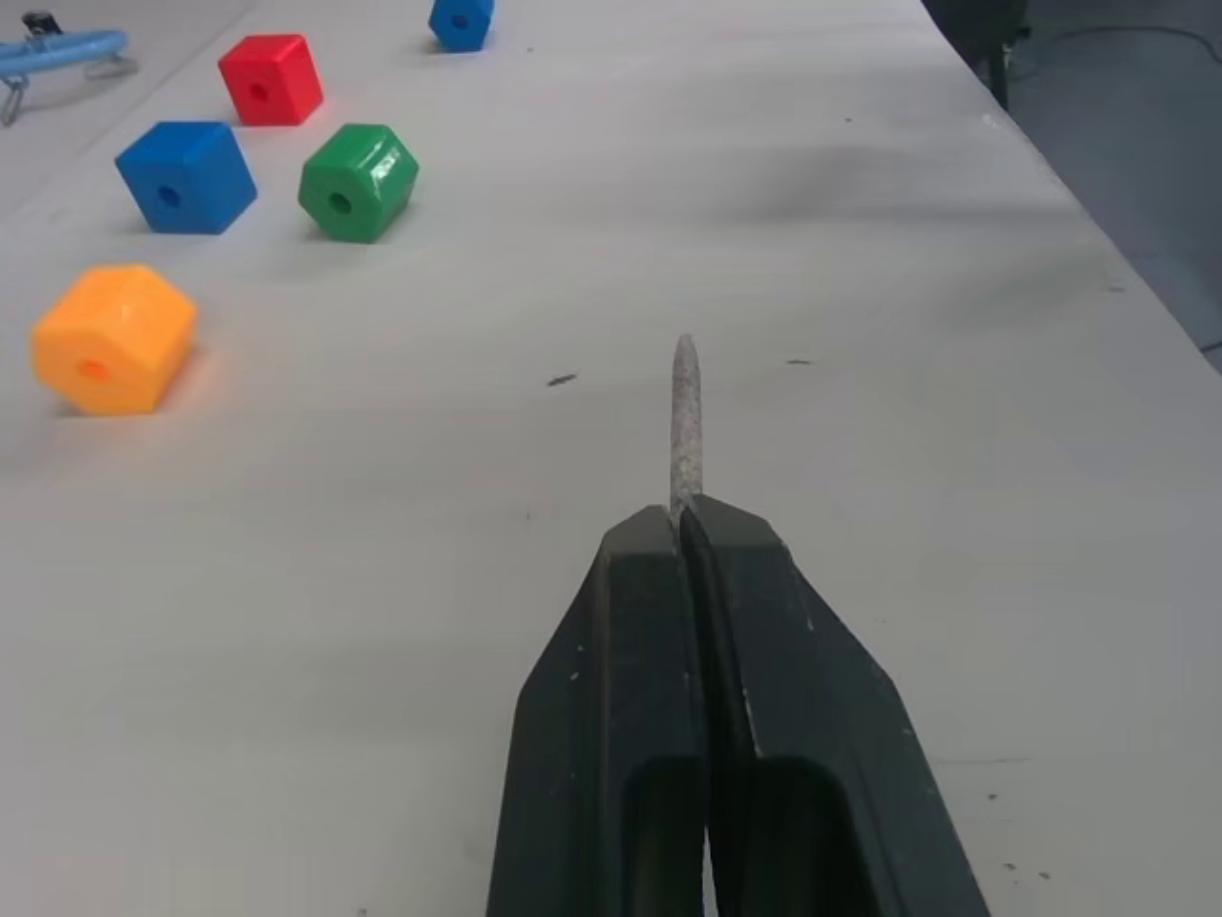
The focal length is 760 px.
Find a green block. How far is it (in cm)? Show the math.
Location: (358, 180)
Edge pixels: (317, 222), (400, 144)
Apparent size = sqrt((400 - 317)^2 + (222 - 144)^2) = 114 px
Actual size: about 3.9 cm
Distance = focal length * actual size / apparent size = 760 * 3.9 / 114 = 26.0 cm
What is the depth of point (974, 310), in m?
0.210
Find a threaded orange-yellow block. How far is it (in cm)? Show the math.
Location: (111, 342)
Edge pixels: (69, 401), (160, 277)
Apparent size = sqrt((160 - 69)^2 + (401 - 277)^2) = 154 px
Actual size: about 4.1 cm
Distance = focal length * actual size / apparent size = 760 * 4.1 / 154 = 20.2 cm
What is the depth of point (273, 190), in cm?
29.2
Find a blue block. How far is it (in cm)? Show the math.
Location: (188, 180)
Edge pixels: (160, 122), (219, 231)
Apparent size = sqrt((219 - 160)^2 + (231 - 122)^2) = 124 px
Actual size: about 4.4 cm
Distance = focal length * actual size / apparent size = 760 * 4.4 / 124 = 27.0 cm
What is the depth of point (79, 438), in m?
0.199
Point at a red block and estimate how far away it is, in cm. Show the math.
Location: (270, 71)
Edge pixels: (232, 94), (314, 66)
Apparent size = sqrt((314 - 232)^2 + (94 - 66)^2) = 87 px
Actual size: about 3.7 cm
Distance = focal length * actual size / apparent size = 760 * 3.7 / 87 = 32.3 cm
